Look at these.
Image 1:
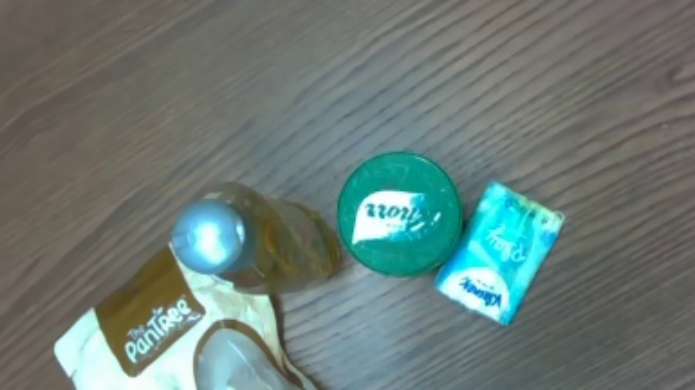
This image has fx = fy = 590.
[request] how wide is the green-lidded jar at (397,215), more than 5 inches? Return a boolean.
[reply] false
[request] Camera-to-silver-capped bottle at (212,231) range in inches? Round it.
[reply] 9 inches
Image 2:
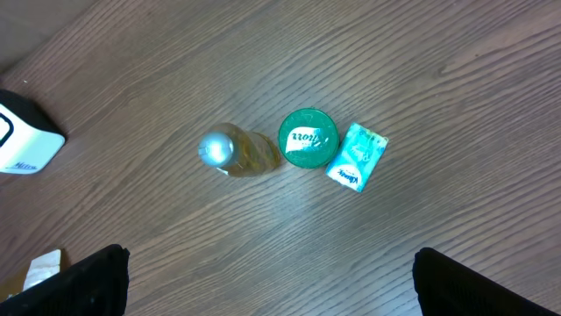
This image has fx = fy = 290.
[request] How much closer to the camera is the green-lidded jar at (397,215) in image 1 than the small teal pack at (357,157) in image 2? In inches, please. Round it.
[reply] 2 inches
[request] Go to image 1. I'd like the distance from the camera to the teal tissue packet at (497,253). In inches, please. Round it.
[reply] 14 inches
